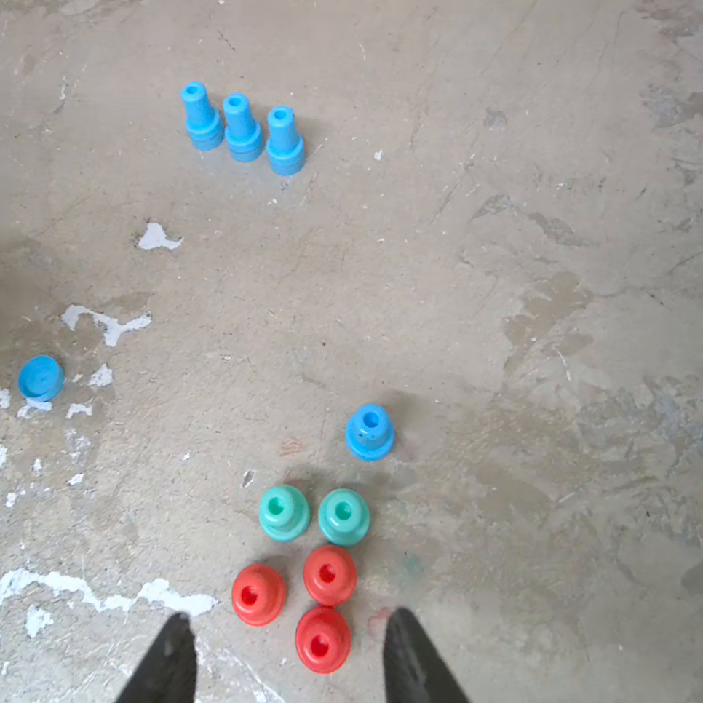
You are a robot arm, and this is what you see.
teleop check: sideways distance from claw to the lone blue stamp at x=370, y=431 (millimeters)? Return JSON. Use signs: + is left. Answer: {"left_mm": -42}
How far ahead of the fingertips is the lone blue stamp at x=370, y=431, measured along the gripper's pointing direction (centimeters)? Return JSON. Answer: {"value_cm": 14.7}
